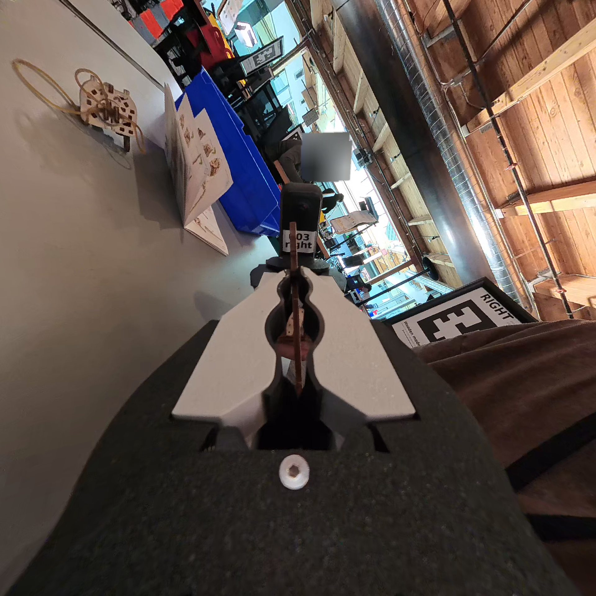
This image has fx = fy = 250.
| closer one (the spot at (538,496), the spot at (478,419)) | the spot at (538,496) |
| closer one (the spot at (364,53), the thin wooden strip seen at (296,322)) | the thin wooden strip seen at (296,322) |
| closer one (the spot at (589,158), the spot at (102,411)) | the spot at (102,411) |
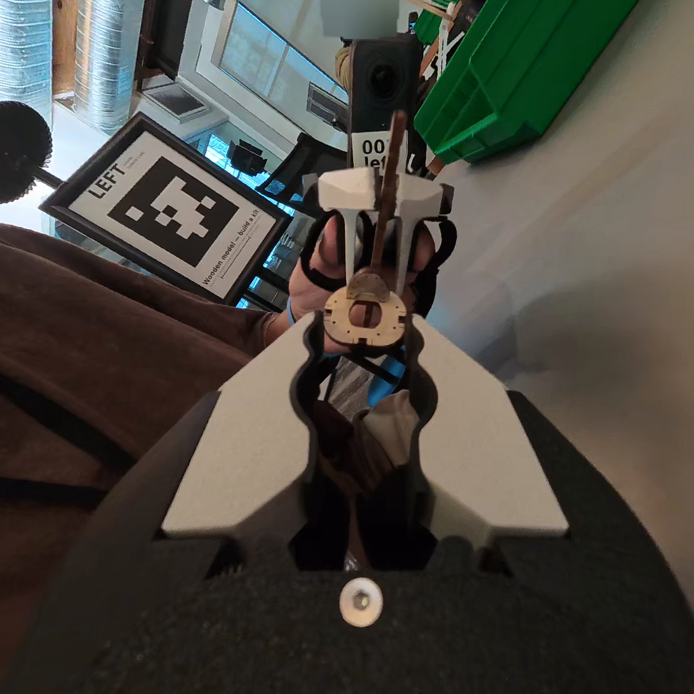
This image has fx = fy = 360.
| closer one (the flat round wooden disc seen at (364,317), the brown sleeve seen at (101,333)) | the flat round wooden disc |
| closer one (the spot at (511,210), the spot at (337,460)) | the spot at (511,210) |
| closer one (the spot at (238,158), the spot at (693,10)) | the spot at (693,10) |
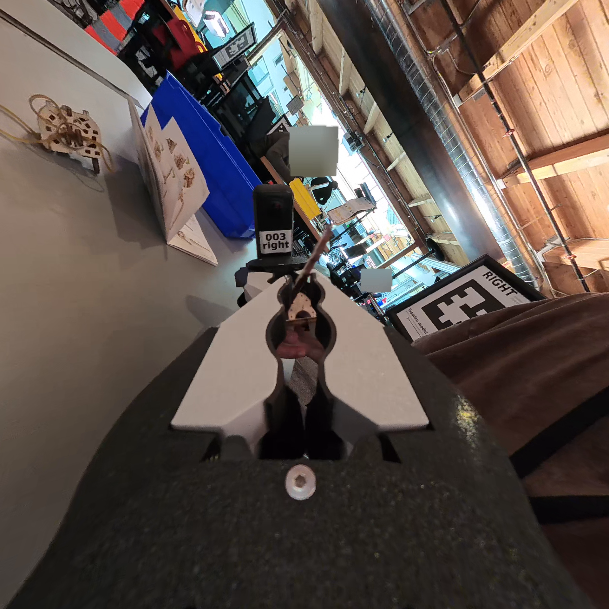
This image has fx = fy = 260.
| closer one (the blue bin seen at (211,158), the grey table seen at (65,296)) | the grey table |
| closer one (the strip seen at (316,253), the brown sleeve seen at (511,362)) | the strip |
| closer one (the spot at (392,51), the spot at (260,106)) | the spot at (260,106) |
